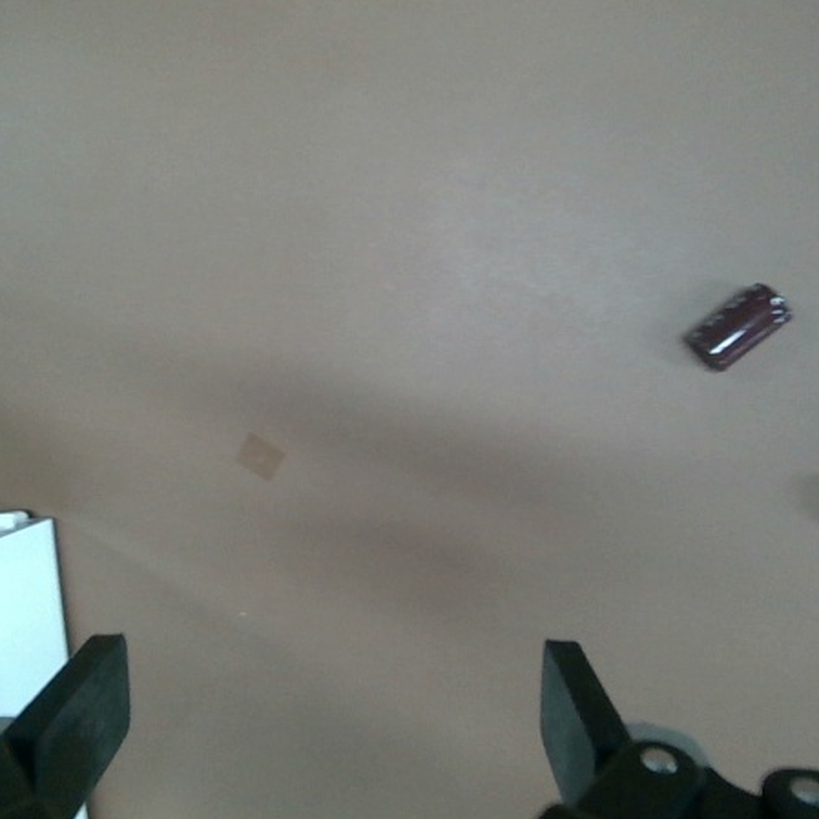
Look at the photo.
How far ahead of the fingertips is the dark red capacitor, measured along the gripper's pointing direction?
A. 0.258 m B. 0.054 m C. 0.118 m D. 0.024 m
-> A
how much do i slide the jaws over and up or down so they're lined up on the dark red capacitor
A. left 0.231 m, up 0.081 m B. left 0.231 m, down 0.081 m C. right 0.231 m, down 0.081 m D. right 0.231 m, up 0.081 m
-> D
